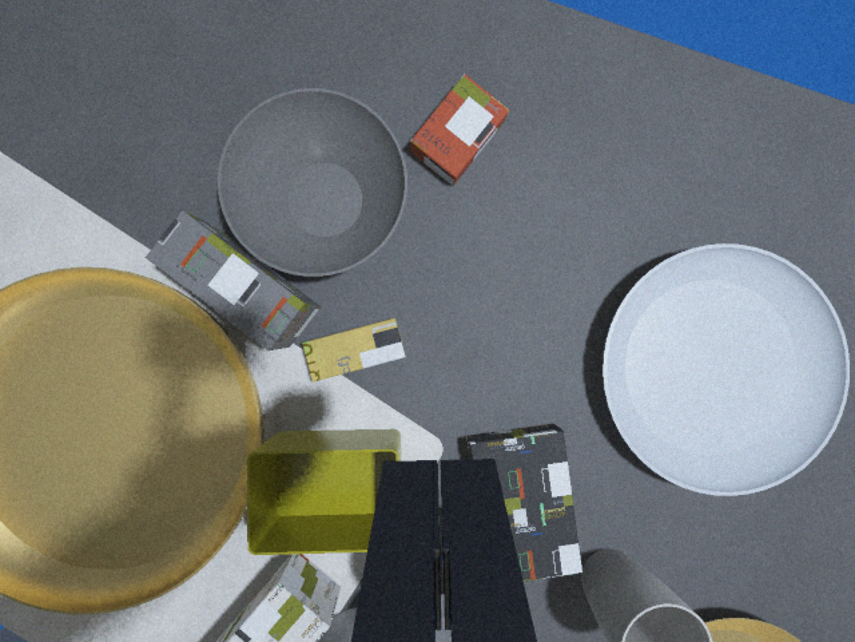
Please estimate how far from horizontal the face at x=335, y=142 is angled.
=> roughly 48 degrees
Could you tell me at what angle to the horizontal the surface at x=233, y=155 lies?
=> roughly 68 degrees
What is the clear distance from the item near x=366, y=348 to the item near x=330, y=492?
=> roughly 0.04 meters
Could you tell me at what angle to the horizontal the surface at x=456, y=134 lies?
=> roughly 0 degrees
